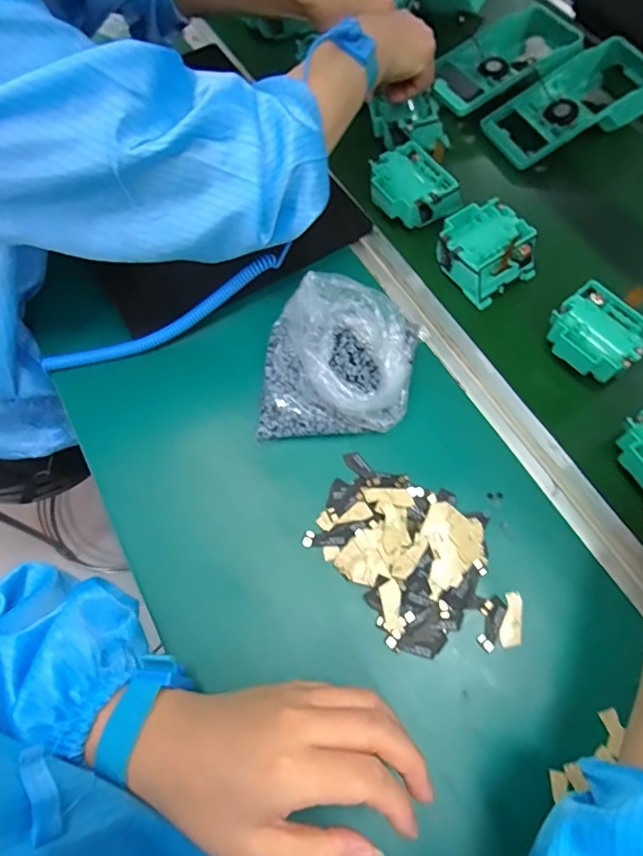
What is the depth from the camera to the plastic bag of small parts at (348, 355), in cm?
42.4
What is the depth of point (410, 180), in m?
0.494
